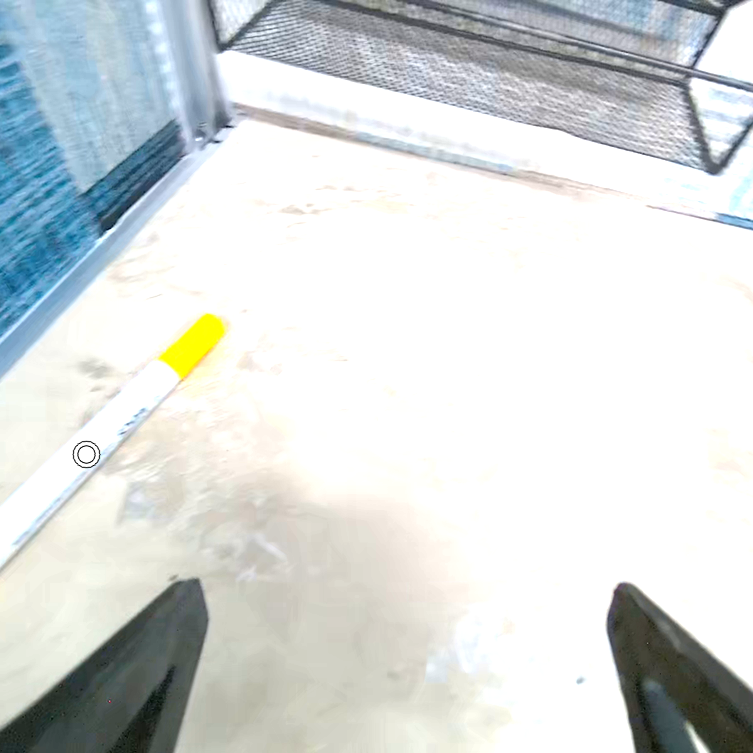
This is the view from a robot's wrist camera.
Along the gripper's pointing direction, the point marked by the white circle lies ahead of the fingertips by 8.3 centimeters.
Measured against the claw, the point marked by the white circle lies left.
